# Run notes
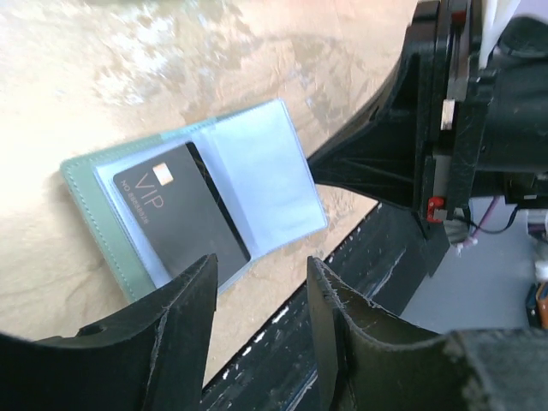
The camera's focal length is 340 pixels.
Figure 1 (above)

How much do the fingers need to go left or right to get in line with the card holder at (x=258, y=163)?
0.5 centimeters left

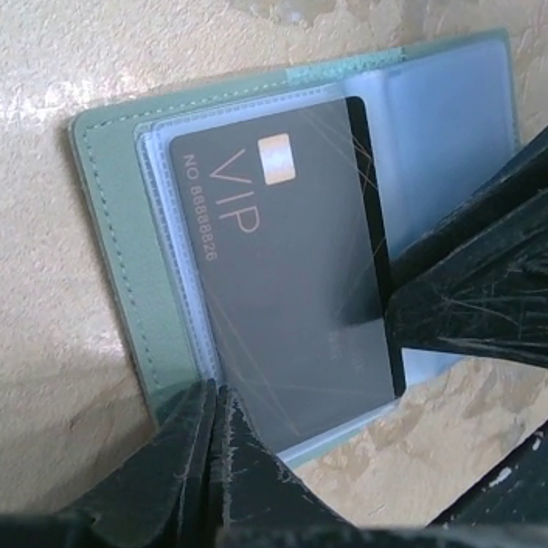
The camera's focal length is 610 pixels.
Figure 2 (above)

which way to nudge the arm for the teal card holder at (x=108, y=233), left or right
left

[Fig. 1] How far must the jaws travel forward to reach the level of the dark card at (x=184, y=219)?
4.5 centimeters

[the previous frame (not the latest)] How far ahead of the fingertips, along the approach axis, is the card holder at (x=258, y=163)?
8.8 centimeters

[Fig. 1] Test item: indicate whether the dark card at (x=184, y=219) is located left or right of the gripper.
left

